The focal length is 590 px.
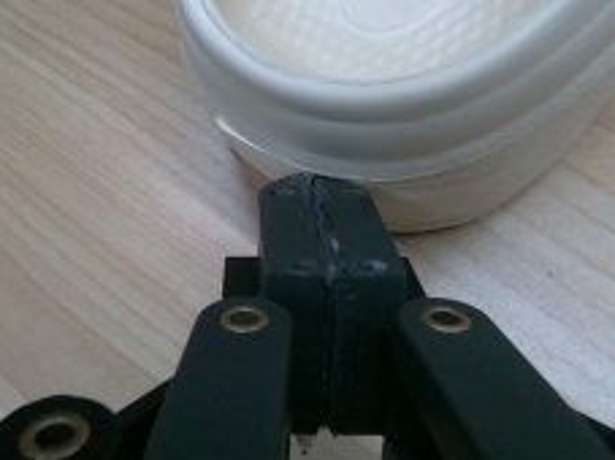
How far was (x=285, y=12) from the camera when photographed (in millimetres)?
117

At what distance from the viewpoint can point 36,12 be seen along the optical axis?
0.17 meters

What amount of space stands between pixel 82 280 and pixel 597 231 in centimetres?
11.3

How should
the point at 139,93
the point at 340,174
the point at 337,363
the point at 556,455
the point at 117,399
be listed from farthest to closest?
the point at 139,93
the point at 117,399
the point at 340,174
the point at 337,363
the point at 556,455

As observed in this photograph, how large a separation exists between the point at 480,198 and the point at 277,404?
0.262 ft

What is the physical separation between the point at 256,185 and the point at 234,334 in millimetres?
72

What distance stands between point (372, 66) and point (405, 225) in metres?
0.04

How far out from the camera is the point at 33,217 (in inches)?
5.58

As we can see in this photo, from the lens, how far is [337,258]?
0.270 feet

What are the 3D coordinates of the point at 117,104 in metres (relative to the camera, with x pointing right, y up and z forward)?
(-0.050, 0.033, 0.151)

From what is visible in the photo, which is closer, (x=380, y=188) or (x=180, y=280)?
(x=380, y=188)

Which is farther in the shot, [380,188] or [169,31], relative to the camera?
[169,31]

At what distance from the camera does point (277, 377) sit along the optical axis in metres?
0.06

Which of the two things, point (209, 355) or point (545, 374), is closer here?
point (209, 355)

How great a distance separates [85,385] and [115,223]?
0.124 ft

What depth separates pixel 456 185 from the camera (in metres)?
0.11

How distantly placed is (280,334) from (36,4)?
14.8 centimetres

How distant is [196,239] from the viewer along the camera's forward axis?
13.5cm

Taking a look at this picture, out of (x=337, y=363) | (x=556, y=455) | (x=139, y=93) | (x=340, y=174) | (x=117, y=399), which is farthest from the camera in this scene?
(x=139, y=93)

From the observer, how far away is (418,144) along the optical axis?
9.4 cm

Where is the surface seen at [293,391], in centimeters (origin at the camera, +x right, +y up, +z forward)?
(-0.2, -2.2, 8.3)

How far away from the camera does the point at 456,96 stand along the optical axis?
0.09 metres

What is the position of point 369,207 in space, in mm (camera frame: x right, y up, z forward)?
(10, 4, 95)
